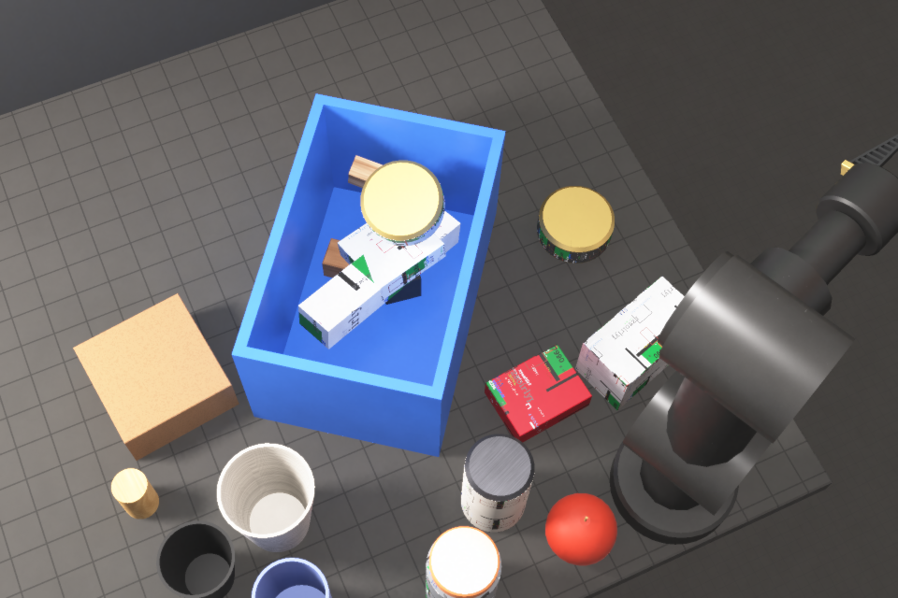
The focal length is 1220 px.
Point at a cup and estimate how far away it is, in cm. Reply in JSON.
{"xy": [267, 496], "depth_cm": 125.0}
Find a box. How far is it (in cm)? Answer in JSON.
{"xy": [629, 345], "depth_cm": 125.6}
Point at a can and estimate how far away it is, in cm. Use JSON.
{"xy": [497, 482], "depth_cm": 114.0}
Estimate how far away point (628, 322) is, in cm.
126.7
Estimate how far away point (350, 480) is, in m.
1.26
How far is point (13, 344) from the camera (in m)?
1.32
